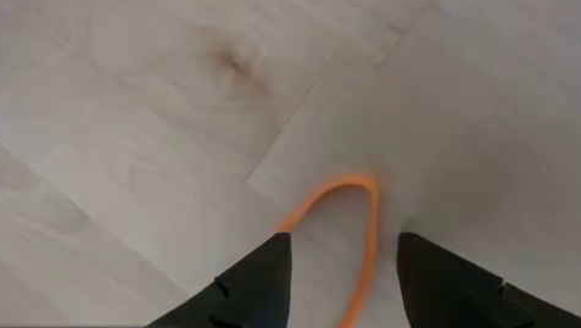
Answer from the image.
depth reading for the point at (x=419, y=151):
9.8cm
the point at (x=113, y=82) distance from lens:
11.8cm
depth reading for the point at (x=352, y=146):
10.3cm
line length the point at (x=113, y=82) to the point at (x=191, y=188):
3.8cm
